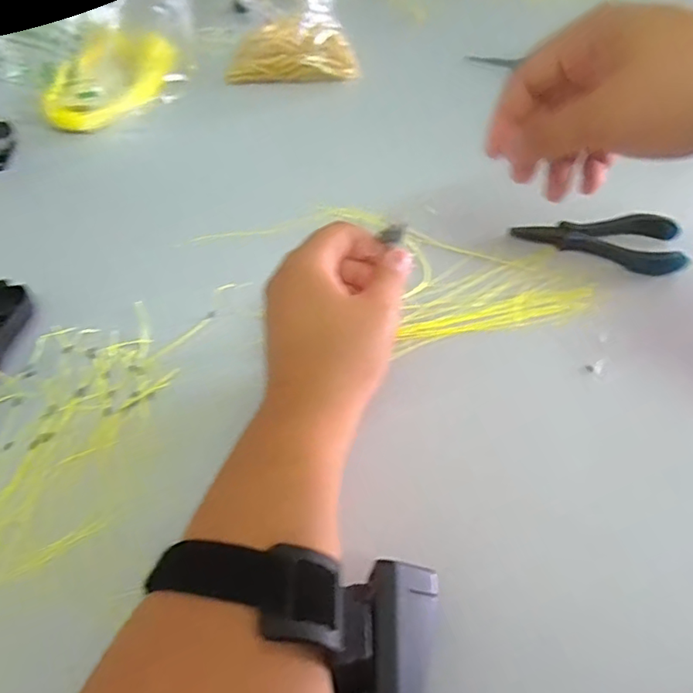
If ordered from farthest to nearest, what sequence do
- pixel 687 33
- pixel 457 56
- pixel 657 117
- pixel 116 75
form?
pixel 457 56 → pixel 116 75 → pixel 657 117 → pixel 687 33

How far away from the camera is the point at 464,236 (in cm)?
84.6

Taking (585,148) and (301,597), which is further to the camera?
(585,148)

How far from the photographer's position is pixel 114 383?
1.144 ft

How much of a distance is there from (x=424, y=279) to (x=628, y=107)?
0.575ft

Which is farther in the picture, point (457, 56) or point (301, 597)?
point (457, 56)

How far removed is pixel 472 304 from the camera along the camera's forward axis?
0.382 meters

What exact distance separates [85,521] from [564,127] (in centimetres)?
32.5

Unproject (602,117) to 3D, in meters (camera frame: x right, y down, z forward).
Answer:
(0.128, -0.114, 0.273)

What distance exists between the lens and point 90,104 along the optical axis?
1.715 ft

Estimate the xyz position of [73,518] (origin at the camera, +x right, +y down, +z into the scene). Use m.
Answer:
(-0.145, 0.091, 0.291)

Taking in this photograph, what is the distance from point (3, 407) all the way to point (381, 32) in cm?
69.2

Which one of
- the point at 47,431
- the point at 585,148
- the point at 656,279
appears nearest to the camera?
the point at 585,148

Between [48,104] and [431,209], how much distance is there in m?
0.528

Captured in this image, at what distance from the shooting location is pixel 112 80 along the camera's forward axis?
0.511 metres

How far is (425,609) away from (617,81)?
259mm

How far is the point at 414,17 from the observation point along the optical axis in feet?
2.470

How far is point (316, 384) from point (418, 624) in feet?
0.371

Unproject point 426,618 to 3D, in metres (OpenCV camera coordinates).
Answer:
(0.035, 0.118, 0.238)

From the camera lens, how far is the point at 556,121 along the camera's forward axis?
0.285 meters

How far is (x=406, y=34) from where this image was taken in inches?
30.06

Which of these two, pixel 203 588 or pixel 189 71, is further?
pixel 189 71

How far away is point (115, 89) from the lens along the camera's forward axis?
51.6 centimetres
